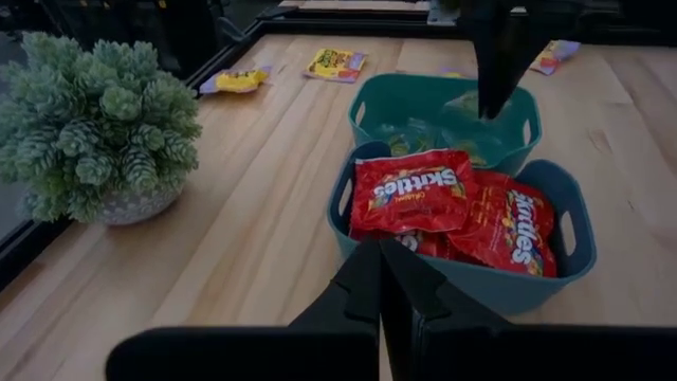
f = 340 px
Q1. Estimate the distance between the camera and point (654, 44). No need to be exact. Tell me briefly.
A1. The depth is 0.47m.

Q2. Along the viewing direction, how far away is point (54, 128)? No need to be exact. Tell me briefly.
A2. 0.21m or so.

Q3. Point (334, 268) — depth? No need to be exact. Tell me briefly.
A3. It's about 0.26m away.

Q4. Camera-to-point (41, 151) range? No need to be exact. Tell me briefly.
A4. It's roughly 0.20m from the lens.

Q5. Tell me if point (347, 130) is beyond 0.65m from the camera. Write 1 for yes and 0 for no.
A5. 0

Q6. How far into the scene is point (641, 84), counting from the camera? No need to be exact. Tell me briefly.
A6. I'd estimate 0.41m.

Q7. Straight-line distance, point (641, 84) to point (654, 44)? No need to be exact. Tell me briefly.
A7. roughly 0.12m

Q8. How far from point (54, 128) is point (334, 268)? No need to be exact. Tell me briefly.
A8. ~0.21m

